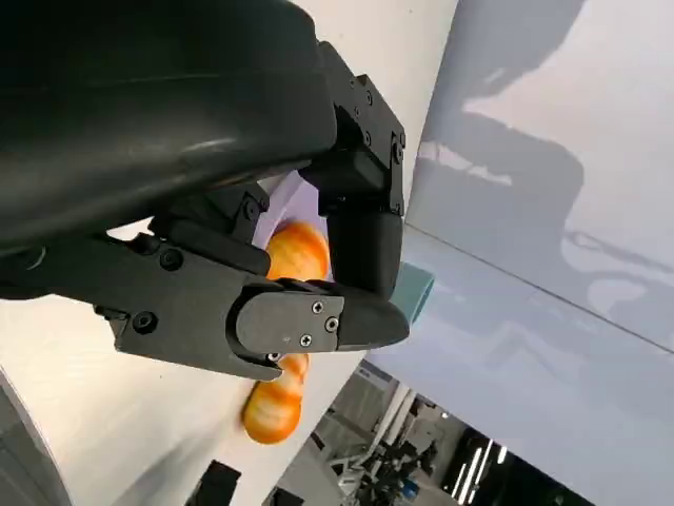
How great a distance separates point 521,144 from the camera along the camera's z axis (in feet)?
1.689

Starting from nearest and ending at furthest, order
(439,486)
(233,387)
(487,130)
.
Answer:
1. (233,387)
2. (487,130)
3. (439,486)

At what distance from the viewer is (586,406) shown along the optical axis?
63.8cm

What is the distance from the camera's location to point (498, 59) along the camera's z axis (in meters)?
0.483

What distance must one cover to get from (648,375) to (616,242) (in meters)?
0.206

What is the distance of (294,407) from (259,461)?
0.209m

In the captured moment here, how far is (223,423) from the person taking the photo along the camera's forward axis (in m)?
0.414

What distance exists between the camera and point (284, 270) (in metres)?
0.342

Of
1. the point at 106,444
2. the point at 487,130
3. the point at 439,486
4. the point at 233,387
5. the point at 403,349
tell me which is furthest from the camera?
the point at 439,486

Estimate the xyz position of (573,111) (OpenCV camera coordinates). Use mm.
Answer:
(260, -162, 463)

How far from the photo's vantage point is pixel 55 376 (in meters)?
0.203

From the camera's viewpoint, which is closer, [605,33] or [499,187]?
[605,33]

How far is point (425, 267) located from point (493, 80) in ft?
1.011

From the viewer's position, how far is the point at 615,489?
67.8cm

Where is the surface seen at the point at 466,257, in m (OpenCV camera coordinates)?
(0.191, 0.005, 0.645)

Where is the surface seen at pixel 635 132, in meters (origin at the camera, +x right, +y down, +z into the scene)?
(0.314, -0.132, 0.439)

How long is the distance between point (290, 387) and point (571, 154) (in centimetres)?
41.6

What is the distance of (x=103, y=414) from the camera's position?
0.810ft

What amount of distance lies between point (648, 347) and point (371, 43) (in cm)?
52.6

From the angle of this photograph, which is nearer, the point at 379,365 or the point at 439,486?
the point at 379,365

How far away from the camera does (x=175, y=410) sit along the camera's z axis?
12.63 inches

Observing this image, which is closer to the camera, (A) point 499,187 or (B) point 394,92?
(B) point 394,92

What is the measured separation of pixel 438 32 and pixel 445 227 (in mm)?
276
